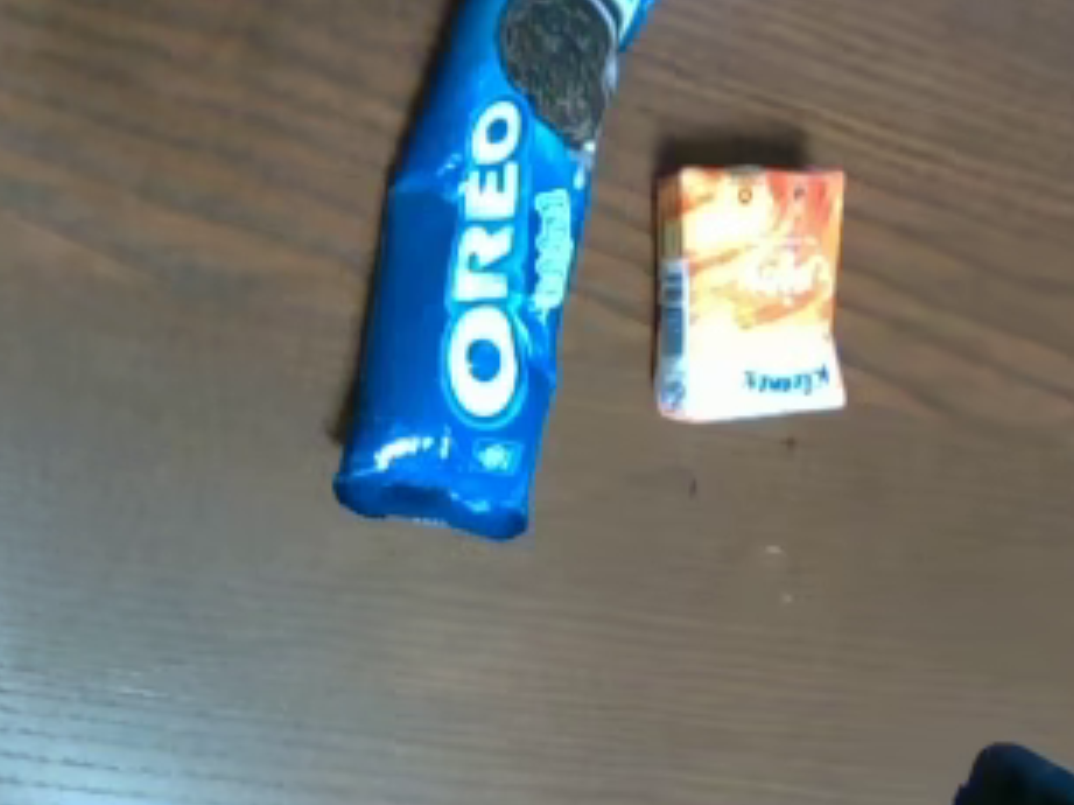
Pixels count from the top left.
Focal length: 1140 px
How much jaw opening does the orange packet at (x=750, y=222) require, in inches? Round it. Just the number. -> 2
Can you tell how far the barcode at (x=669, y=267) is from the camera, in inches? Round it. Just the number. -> 13
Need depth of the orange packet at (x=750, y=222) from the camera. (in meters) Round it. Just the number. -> 0.33
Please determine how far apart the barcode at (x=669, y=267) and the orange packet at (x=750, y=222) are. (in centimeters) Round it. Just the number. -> 3
